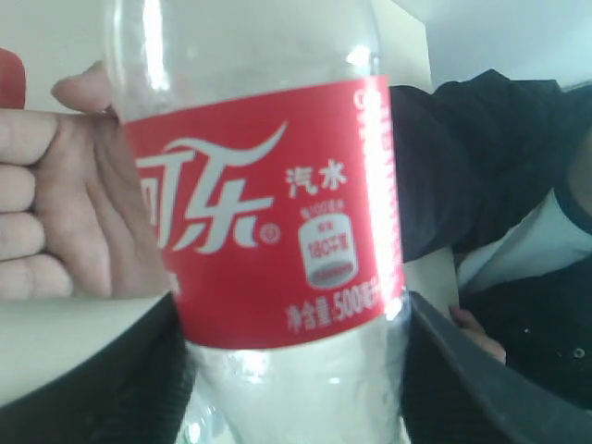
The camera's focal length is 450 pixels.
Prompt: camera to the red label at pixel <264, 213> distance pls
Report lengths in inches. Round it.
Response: 3

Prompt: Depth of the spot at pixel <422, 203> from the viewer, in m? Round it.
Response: 0.36

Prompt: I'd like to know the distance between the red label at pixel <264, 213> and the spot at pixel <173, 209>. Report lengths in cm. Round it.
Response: 2

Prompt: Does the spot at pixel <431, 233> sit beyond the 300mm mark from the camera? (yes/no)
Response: yes

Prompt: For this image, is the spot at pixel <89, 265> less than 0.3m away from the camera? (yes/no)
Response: yes

